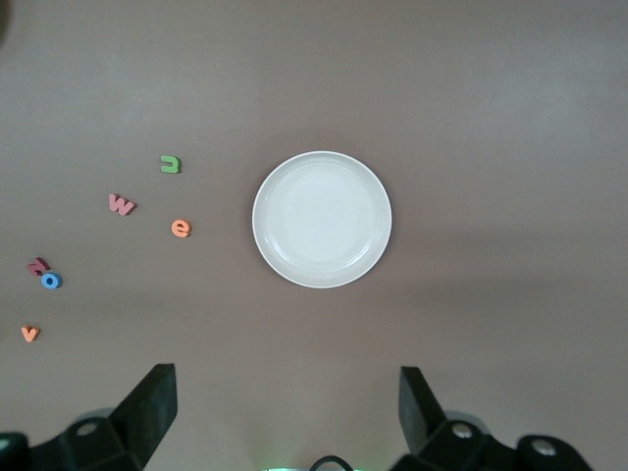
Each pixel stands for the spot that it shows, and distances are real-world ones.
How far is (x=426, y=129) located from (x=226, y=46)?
0.298 meters

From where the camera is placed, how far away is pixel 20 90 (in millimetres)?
526

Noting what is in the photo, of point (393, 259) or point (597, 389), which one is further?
point (597, 389)

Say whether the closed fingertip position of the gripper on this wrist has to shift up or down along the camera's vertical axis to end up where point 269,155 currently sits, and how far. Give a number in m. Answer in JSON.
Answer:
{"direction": "up", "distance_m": 0.177}

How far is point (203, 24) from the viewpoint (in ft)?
1.659

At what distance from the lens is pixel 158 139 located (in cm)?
54.0

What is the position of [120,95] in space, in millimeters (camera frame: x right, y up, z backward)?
(-274, 198, -526)

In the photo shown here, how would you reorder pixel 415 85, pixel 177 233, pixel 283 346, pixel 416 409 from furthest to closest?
pixel 283 346
pixel 177 233
pixel 415 85
pixel 416 409

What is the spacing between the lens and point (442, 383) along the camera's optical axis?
0.624 metres

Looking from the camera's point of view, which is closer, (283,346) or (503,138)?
(503,138)

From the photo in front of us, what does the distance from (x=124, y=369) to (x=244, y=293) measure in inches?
9.70

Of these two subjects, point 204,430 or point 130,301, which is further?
point 204,430

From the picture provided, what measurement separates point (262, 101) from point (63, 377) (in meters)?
0.556

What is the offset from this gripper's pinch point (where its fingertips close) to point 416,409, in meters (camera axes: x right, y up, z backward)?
(0.043, 0.004, 0.043)

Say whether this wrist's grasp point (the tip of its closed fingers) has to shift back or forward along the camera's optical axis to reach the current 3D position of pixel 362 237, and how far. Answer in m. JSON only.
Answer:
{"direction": "forward", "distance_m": 0.399}

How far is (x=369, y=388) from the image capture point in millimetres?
628

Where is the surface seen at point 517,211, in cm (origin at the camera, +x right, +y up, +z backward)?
(29.9, 3.8, -56.1)

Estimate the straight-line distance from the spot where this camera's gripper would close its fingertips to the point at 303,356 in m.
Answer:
0.472

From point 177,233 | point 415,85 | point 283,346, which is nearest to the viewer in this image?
point 415,85

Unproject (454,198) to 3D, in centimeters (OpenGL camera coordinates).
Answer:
(20.3, 5.6, -55.7)

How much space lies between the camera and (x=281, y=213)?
21.89 inches

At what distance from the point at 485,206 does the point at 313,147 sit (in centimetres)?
26.7

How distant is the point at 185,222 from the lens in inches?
22.22

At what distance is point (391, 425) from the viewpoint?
644mm

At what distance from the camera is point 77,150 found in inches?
21.39

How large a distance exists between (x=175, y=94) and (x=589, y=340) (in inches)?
29.01

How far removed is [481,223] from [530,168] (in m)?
0.104
